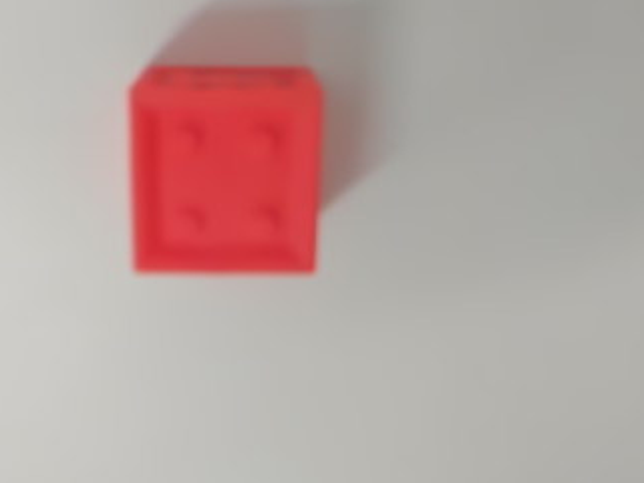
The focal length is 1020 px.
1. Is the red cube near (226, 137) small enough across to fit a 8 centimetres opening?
yes
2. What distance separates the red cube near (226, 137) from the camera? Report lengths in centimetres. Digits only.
28.4
